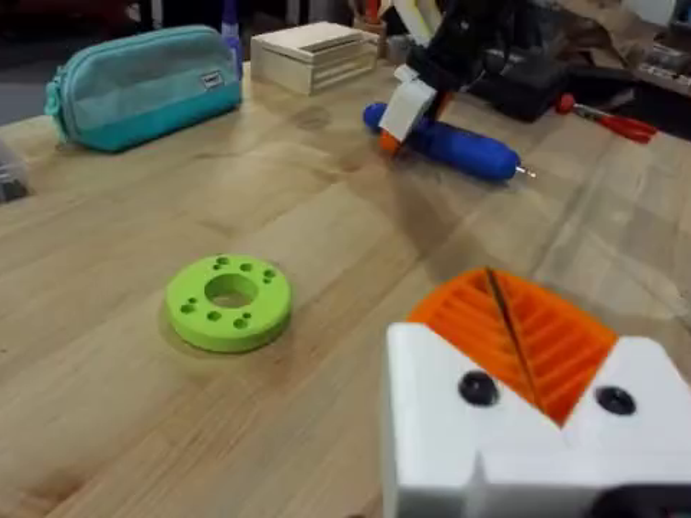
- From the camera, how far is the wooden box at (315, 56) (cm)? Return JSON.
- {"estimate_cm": 74.0}
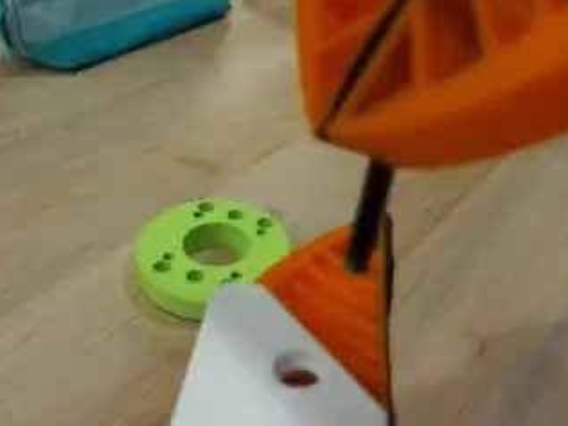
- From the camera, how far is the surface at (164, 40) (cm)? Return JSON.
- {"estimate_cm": 64.5}
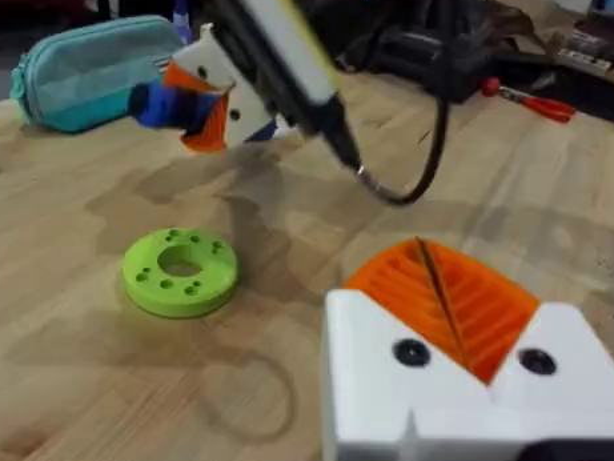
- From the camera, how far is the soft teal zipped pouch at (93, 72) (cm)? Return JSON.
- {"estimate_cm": 56.0}
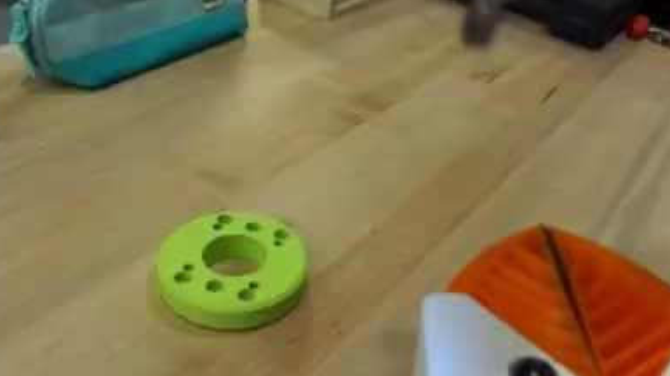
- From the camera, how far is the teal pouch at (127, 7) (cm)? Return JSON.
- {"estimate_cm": 59.6}
